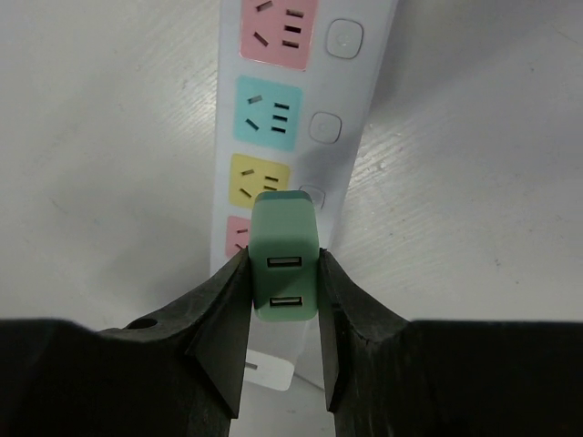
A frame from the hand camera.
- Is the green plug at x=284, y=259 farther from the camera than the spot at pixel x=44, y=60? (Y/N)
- N
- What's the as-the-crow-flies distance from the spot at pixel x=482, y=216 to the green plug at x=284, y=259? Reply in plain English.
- Straight line: 5.8 inches.
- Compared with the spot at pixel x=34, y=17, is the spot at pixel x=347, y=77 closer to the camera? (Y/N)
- Y
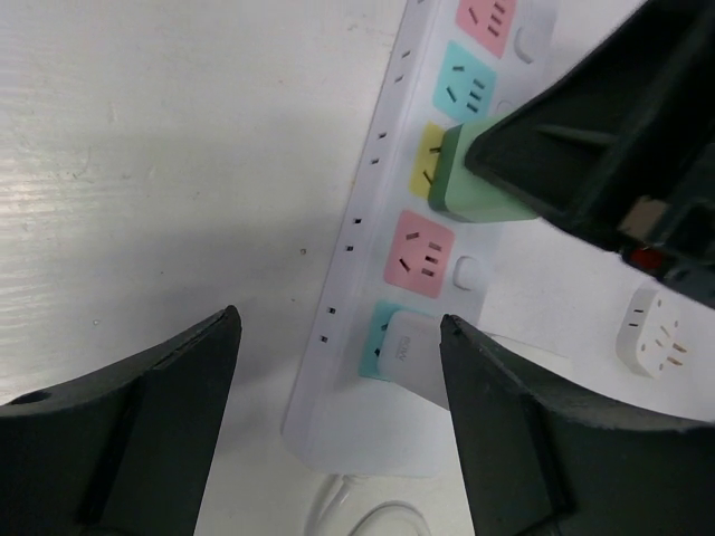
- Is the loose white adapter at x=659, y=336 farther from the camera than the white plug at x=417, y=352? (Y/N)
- Y
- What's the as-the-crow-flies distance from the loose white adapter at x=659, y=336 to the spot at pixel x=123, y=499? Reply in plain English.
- Straight line: 15.6 inches.
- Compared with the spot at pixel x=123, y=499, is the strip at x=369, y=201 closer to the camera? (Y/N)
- N
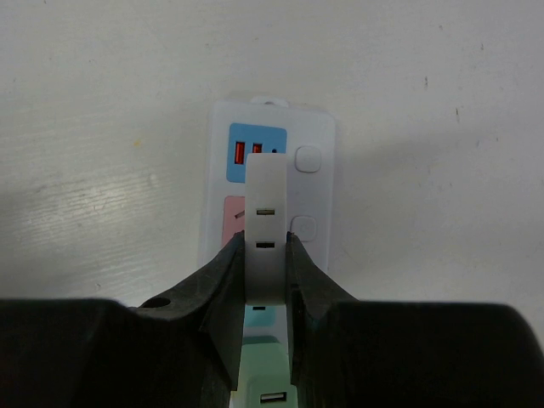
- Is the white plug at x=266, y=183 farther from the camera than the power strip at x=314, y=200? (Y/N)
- N
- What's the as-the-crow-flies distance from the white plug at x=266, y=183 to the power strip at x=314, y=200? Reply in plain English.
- Straight line: 2.9 inches.
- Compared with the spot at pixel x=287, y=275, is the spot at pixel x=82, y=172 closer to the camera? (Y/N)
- N
